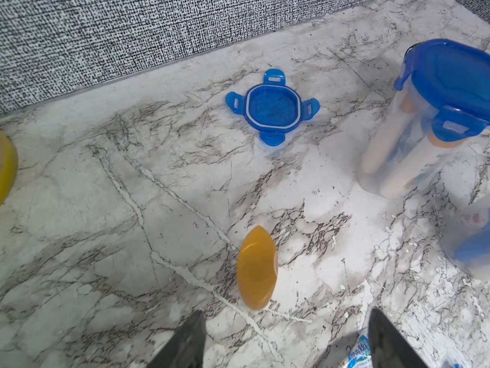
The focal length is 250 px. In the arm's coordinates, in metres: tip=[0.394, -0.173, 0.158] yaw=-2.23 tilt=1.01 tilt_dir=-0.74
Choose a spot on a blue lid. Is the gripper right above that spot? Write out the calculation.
Blue lid: pixel (461, 79)
Spot straight below the gripper: (261, 330)
Gap right in the image ≈ 0.139 m
Gap up in the image ≈ 0.153 m
Image right, in the arm's axes = (cos(yaw), sin(yaw)) = (cos(-2.23), sin(-2.23)) = (-0.612, -0.790)
Image up, in the arm's axes = (-sin(yaw), cos(yaw)) = (0.790, -0.612)
Move = gap right × image right + gap up × image up = 0.139 × (-0.612, -0.790) + 0.153 × (0.790, -0.612) = (0.036, -0.203) m
Target = tip + move = (0.394, -0.173) + (0.036, -0.203) = (0.430, -0.376) m
Length of the move = √(0.036² + (-0.203)²) = 0.206 m
Lined up (within 0.02 m)? 0.206 ≥ 0.02, so no
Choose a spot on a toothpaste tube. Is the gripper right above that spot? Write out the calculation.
Toothpaste tube: pixel (356, 366)
Spot straight below the gripper: (261, 330)
Gap right in the image ≈ 0.079 m
Gap up in the image ≈ -0.025 m
Image right, in the arm's axes = (cos(yaw), sin(yaw)) = (cos(-2.23), sin(-2.23)) = (-0.612, -0.790)
Image up, in the arm's axes = (-sin(yaw), cos(yaw)) = (0.790, -0.612)
Move = gap right × image right + gap up × image up = 0.079 × (-0.612, -0.790) + (-0.025) × (0.790, -0.612) = (-0.068, -0.047) m
Target = tip + move = (0.394, -0.173) + (-0.068, -0.047) = (0.326, -0.220) m
Length of the move = √((-0.068)² + (-0.047)²) = 0.083 m
Lined up (within 0.02 m)? 0.083 ≥ 0.02, so no
